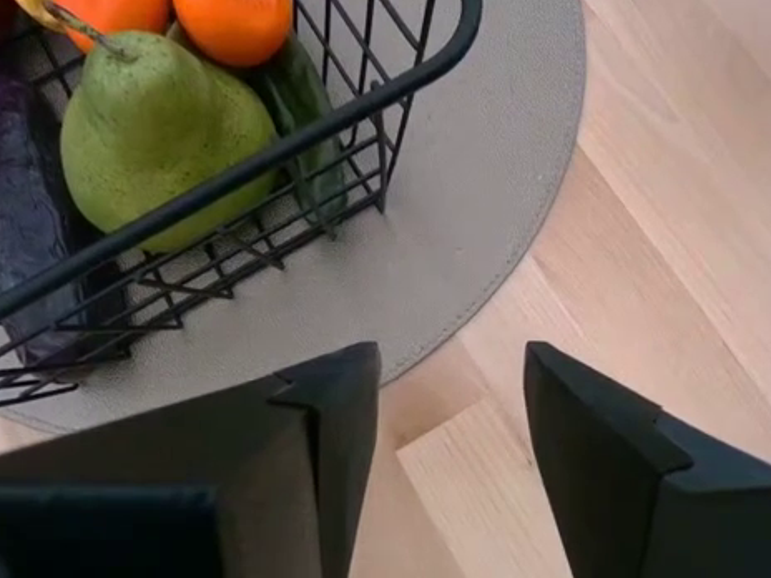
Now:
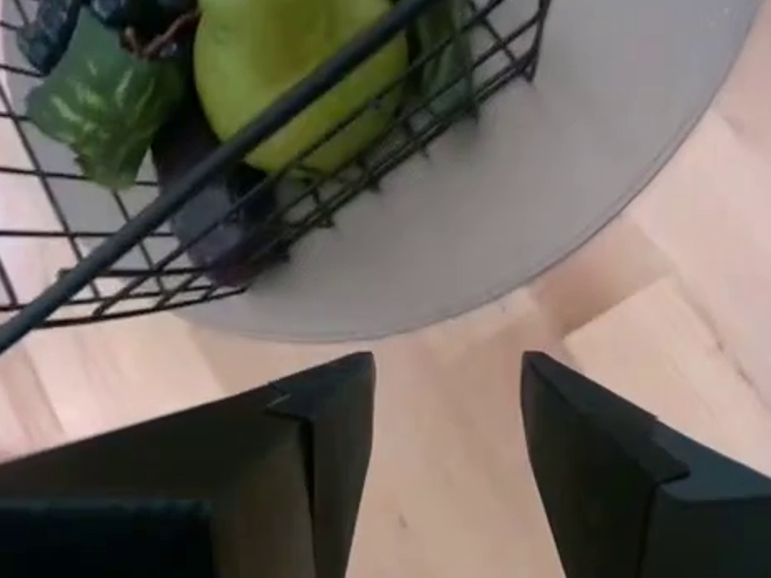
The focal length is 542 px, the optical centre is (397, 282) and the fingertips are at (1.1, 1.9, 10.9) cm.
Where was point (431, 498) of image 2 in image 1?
out of view
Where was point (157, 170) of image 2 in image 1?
out of view
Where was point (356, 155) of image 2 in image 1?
[216, 262]
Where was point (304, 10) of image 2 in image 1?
[184, 121]
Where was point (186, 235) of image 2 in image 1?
[20, 332]
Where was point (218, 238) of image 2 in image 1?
[54, 336]
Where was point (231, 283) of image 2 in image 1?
[61, 380]
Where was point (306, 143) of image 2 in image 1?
[173, 247]
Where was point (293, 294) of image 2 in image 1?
[132, 395]
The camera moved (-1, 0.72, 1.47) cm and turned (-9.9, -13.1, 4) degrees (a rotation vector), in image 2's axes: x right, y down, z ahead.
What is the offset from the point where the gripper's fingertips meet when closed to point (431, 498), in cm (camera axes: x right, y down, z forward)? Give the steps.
Same point in image 1: out of view, so can't triangulate
Estimated depth ≈ 22.5 cm
Right of the camera = (x - centre x) · depth / focal length = (431 - 397) · 22.5 / 542 = 1.4 cm
Down from the camera = (y - centre y) · depth / focal length = (498 - 282) · 22.5 / 542 = 9.0 cm
From the fingertips = (right, down, depth) - fingertips = (1.4, 9.0, 22.5) - (1.1, 1.9, 10.9) = (0.3, 7.1, 11.6) cm
Is that point where the fingertips would close? no
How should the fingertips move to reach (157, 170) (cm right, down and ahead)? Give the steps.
Same point in image 1: out of view, so can't triangulate
Estimated depth ≈ 23.3 cm
Right of the camera = (x - centre x) · depth / focal length = (157 - 397) · 23.3 / 542 = -10.3 cm
Down from the camera = (y - centre y) · depth / focal length = (170 - 282) · 23.3 / 542 = -4.8 cm
From the fingertips = (right, down, depth) - fingertips = (-10.3, -4.8, 23.3) - (1.1, 1.9, 10.9) = (-11.4, -6.7, 12.4) cm
Is that point where the fingertips would close? no
